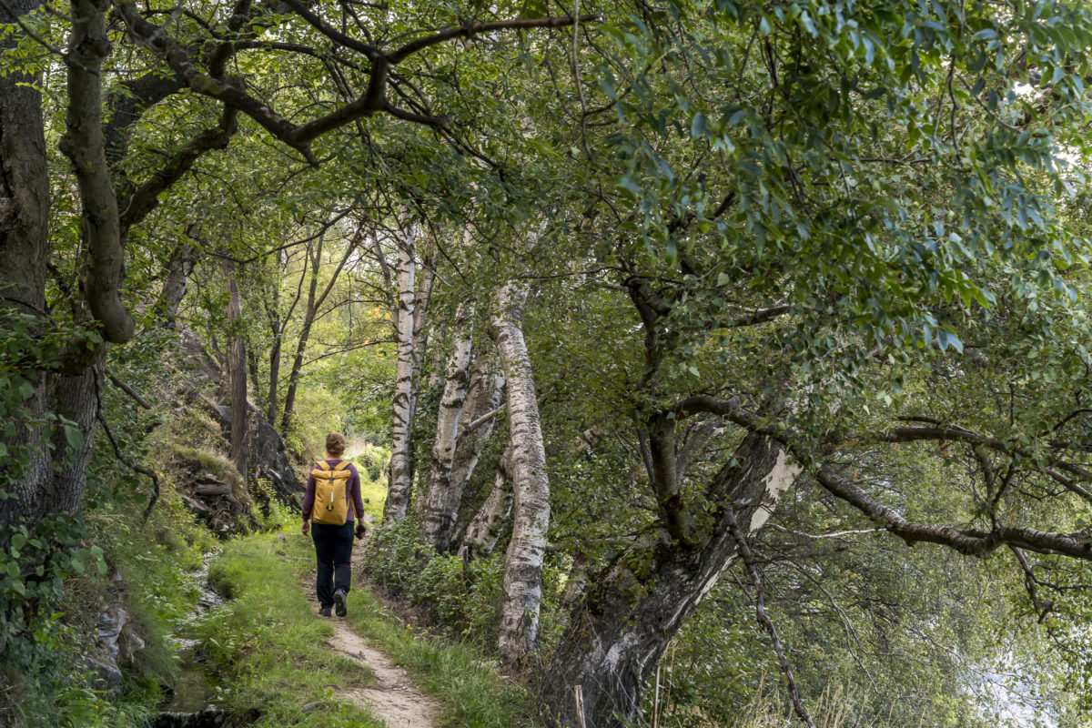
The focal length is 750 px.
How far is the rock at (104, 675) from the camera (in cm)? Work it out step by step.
Opposite edges: (85, 658), (118, 688)
True size ≈ 37.1 cm
Size in the image = √((118 - 85)² + (688 - 658)²) = 45 px
Distance = focal length × true size / size in the image = 750 × 37.1 / 45 = 618.3 cm
